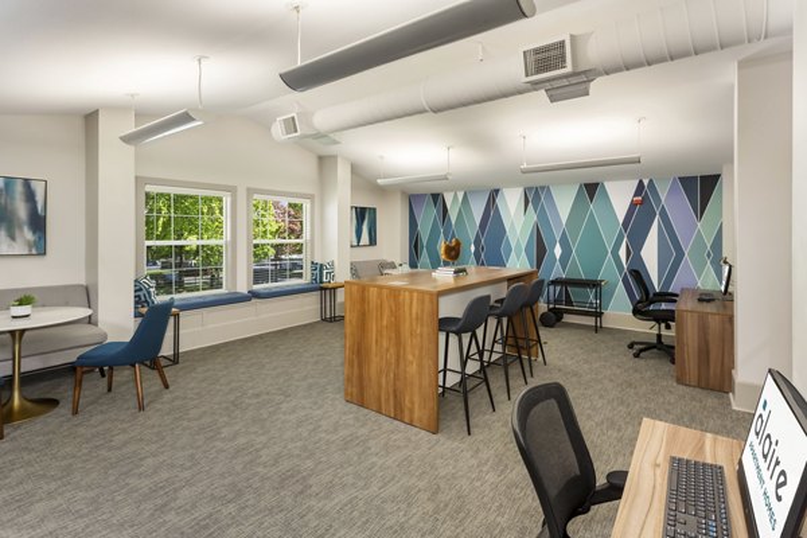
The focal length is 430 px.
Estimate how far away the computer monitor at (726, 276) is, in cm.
453.7
